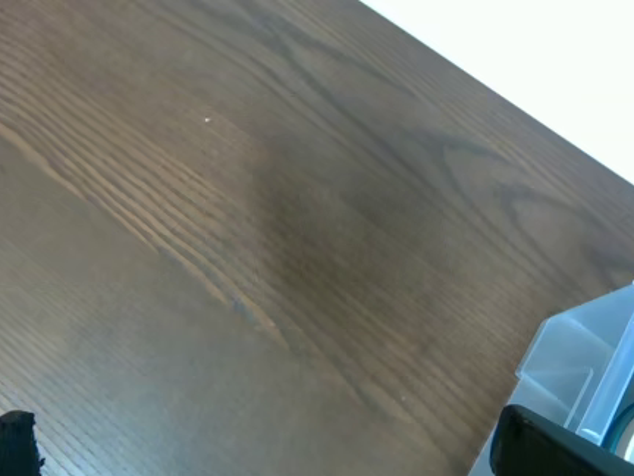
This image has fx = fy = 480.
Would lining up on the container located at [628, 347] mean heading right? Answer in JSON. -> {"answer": true}
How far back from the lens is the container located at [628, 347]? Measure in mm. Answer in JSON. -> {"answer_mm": 289}
